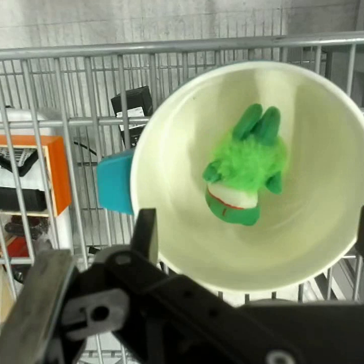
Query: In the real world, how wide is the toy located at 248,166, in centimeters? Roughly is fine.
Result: That'd be about 4 centimeters.
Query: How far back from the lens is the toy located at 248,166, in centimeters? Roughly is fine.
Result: 21 centimeters or so.
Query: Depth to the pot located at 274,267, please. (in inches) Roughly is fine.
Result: Around 9 inches.
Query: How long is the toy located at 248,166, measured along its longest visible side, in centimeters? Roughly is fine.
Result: About 6 centimeters, I think.
